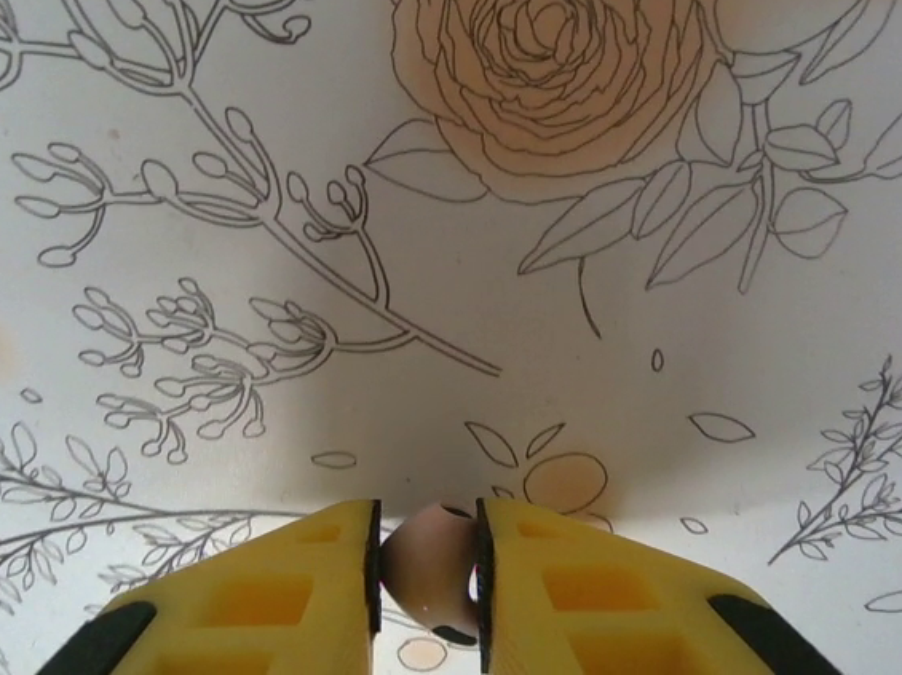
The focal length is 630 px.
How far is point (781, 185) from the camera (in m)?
0.079
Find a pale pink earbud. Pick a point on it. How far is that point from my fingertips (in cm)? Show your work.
Where the fingertips would meet: at (429, 529), depth ≈ 9.3 cm
Pale pink earbud: at (428, 556), depth ≈ 9.1 cm
Ahead = object depth − fingertip depth = 9.1 − 9.3 = -0.2 cm
Right of the fingertips ≈ 0.0 cm
Down from the fingertips ≈ 0.3 cm
Distance = √(ahead² + right² + down²) = √((-0.2)² + 0.0² + 0.3²) = 0.4 cm
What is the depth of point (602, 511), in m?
0.097
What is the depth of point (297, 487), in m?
0.098
